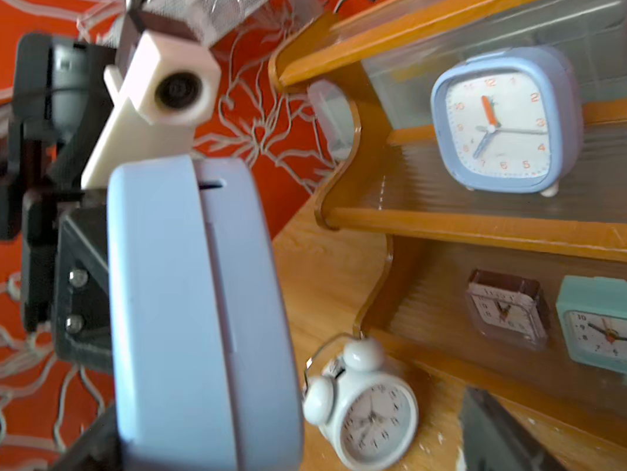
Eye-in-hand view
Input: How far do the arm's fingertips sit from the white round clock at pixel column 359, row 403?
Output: approx 27 centimetres
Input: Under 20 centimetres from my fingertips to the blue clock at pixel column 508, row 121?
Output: no
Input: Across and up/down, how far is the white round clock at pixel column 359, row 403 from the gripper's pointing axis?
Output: You'd move 5 centimetres right and 22 centimetres down.
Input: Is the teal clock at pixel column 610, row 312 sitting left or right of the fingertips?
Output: I'd say right.
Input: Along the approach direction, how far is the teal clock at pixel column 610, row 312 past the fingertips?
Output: 15 centimetres forward.
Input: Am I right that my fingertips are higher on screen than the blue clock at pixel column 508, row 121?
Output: No.
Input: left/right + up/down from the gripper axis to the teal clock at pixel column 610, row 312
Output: It's 21 centimetres right and 11 centimetres down in the gripper's frame.
